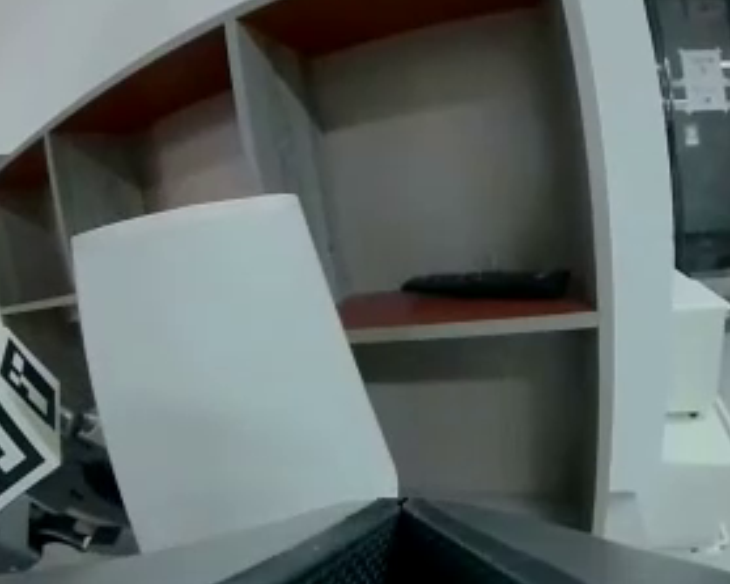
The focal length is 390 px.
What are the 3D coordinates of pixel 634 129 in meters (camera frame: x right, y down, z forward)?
(0.262, -0.163, 0.322)

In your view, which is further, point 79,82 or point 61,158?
point 79,82

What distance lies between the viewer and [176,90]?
16.43 inches

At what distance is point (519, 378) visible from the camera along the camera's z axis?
41.4 cm

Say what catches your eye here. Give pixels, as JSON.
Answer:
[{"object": "shade", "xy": [239, 375]}]

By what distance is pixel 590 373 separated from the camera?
31.8 centimetres

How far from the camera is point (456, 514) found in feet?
0.302

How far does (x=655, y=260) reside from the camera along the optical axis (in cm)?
34.7

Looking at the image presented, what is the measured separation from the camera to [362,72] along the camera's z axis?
1.278 feet

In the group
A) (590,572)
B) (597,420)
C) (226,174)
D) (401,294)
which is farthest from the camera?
(226,174)

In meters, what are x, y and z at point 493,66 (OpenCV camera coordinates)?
(0.119, -0.220, 0.341)

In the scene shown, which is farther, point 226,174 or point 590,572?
point 226,174

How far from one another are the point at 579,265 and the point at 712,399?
2.714 ft

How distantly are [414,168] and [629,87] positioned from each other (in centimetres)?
23.4

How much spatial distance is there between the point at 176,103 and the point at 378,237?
1.023 ft

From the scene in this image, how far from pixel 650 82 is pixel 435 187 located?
0.246m

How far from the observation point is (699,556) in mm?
689

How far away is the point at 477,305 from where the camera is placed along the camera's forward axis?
0.335 metres
